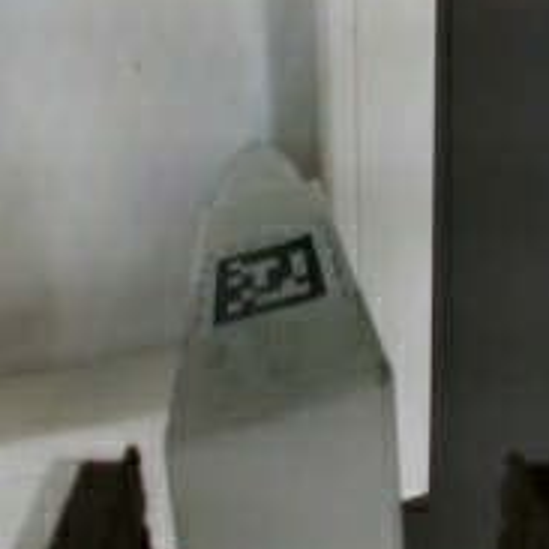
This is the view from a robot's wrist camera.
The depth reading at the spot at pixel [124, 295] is 15.6 centimeters.
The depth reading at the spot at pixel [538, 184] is 16.2 centimeters.
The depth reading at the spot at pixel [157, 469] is 13.9 centimeters.
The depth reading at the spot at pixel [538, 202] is 16.3 centimeters.
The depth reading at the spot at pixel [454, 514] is 18.5 centimeters.
